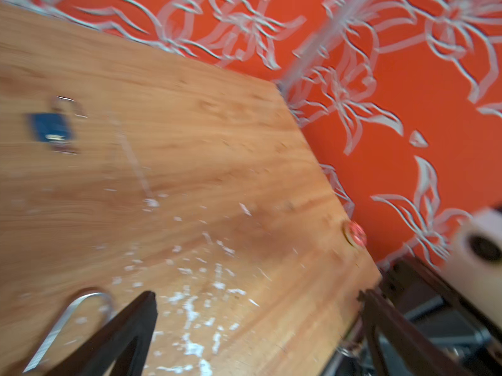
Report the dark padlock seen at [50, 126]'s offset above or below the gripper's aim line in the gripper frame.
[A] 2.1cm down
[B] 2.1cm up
B
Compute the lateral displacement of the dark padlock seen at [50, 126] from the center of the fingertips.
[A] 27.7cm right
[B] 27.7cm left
B
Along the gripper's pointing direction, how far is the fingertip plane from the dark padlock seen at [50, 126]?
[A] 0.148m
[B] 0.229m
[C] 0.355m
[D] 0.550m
B
